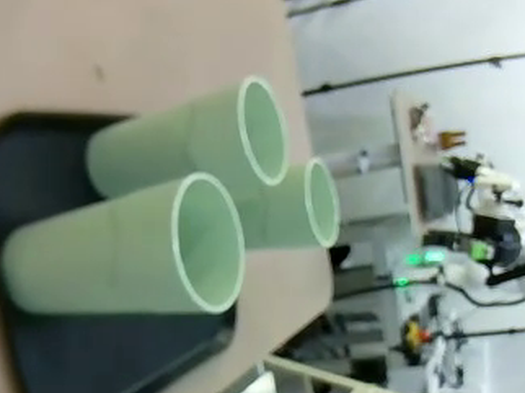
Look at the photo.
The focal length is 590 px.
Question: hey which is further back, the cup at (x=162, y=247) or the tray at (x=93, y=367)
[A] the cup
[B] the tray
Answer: B

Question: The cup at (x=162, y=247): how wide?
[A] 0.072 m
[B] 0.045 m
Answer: A

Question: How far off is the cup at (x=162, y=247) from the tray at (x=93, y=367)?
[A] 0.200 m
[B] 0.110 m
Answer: A

